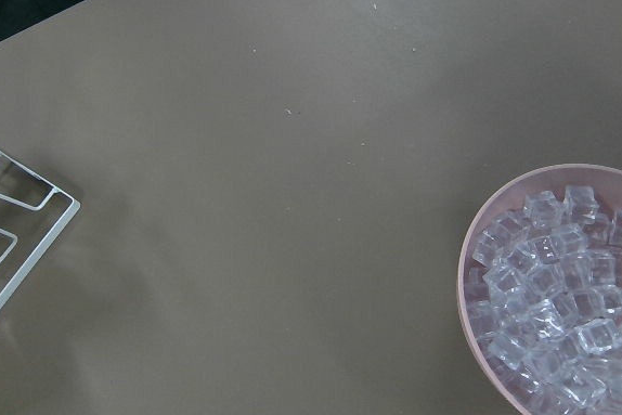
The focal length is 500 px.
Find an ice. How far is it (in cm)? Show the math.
Pixel: (544, 209)
Endpoints: (543, 192), (543, 227)
Size in pixels = 227 − 192 = 35 px
Physical size ≈ 2.8 cm
Depth = focal length × physical size ÷ size in pixels = 500 × 2.8 ÷ 35 = 40.0 cm
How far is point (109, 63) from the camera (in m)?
0.558
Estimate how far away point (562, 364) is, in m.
0.359
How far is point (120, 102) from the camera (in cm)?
53.8
